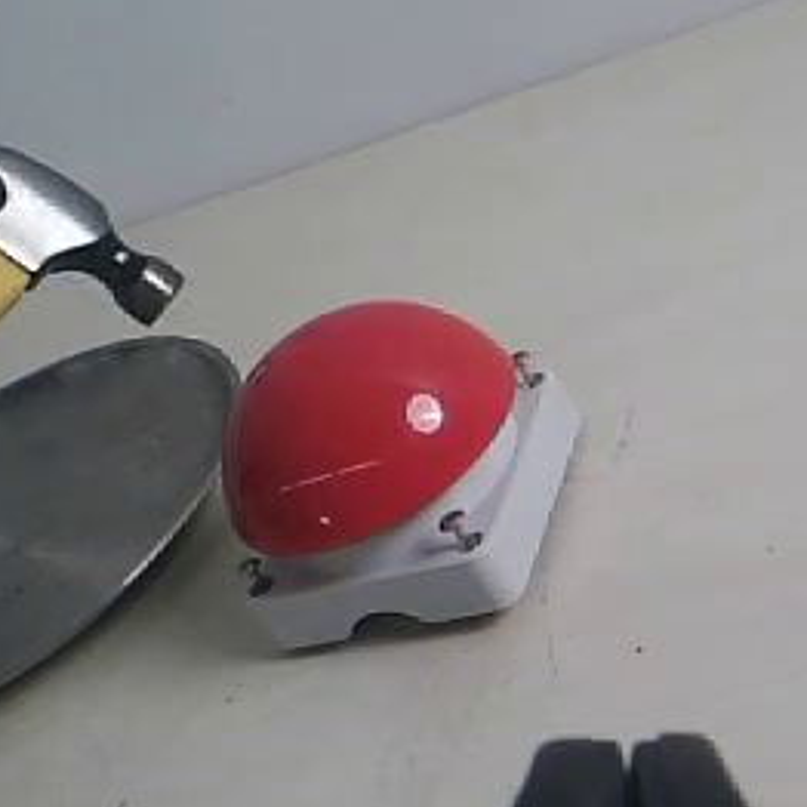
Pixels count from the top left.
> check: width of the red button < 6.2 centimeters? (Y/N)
N
